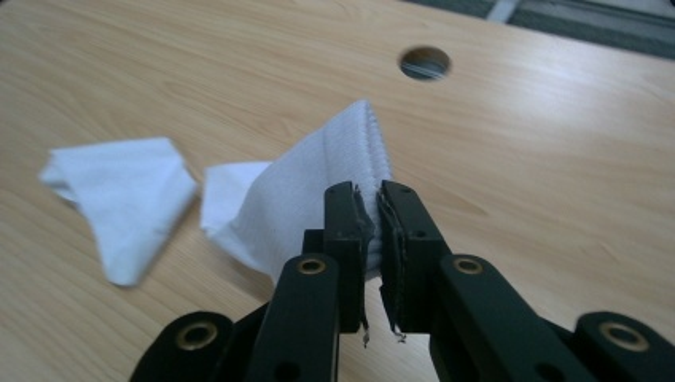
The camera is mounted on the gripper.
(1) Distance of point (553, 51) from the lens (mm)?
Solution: 325 millimetres
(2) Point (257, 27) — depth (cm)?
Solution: 38.0 centimetres
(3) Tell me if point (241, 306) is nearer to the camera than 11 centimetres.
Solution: no
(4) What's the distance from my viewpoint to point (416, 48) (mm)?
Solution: 345 millimetres
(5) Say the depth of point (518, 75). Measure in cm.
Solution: 31.4 centimetres
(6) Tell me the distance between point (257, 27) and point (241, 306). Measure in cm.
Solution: 29.8 centimetres
